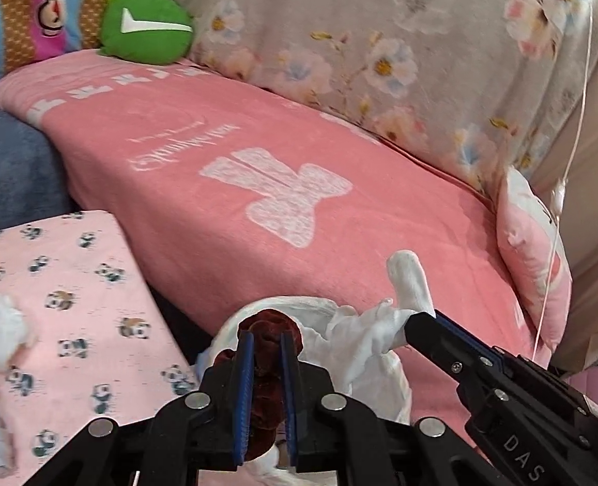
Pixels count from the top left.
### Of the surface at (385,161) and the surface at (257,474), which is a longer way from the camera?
surface at (385,161)

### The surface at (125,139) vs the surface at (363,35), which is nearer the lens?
surface at (125,139)

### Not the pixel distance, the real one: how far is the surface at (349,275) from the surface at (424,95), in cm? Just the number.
65.8

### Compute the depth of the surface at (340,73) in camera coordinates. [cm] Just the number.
86.2

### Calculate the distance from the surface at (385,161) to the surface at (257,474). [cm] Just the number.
76.5

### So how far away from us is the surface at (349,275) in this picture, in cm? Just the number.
44.1

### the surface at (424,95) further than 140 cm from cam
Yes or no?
no

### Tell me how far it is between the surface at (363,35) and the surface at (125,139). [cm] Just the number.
69.9

